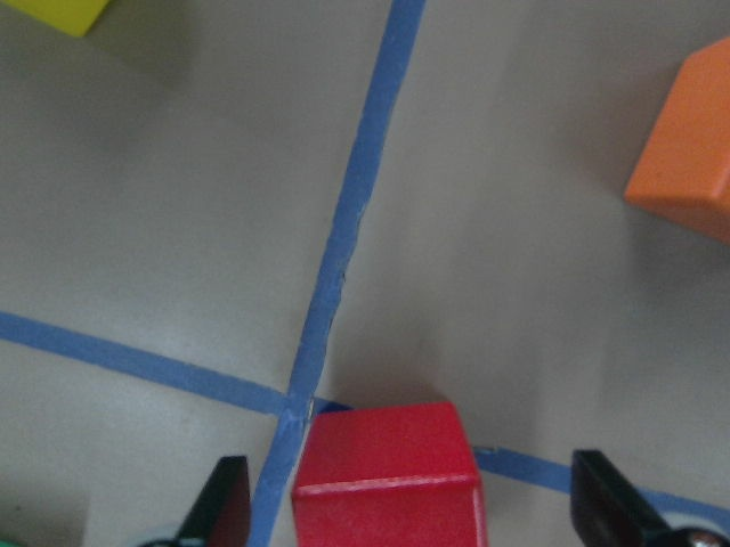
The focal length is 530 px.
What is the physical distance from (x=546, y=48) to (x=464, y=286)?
0.261ft

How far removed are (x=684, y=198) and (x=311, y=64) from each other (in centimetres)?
11.4

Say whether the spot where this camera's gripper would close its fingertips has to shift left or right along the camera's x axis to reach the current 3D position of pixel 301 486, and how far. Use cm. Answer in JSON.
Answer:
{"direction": "left", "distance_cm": 2.9}

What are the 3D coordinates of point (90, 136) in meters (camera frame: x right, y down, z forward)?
(-0.093, -0.044, 0.173)

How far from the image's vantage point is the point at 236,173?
17.3 cm

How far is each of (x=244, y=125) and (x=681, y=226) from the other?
0.477ft

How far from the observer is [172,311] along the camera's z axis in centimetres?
18.0

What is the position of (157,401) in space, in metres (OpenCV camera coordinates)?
(-0.075, 0.046, 0.185)

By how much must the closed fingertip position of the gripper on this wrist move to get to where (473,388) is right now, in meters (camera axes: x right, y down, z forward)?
(0.024, -0.019, 0.022)

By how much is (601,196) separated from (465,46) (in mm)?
65

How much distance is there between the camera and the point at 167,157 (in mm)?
173

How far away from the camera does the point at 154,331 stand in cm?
18.2

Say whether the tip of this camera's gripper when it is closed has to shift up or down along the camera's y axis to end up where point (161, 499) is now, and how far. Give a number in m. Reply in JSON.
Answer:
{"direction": "down", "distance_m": 0.023}

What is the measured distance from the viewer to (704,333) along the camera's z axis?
6.93 inches

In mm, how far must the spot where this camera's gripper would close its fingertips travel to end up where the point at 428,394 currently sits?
29

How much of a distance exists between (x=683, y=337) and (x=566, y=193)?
64 millimetres

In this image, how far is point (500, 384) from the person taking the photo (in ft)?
0.59

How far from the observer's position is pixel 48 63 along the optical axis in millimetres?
170

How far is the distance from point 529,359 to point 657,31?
111mm

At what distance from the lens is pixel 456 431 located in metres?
0.16

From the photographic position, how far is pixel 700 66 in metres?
0.15

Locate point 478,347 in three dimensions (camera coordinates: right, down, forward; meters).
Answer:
(0.036, 0.026, 0.179)
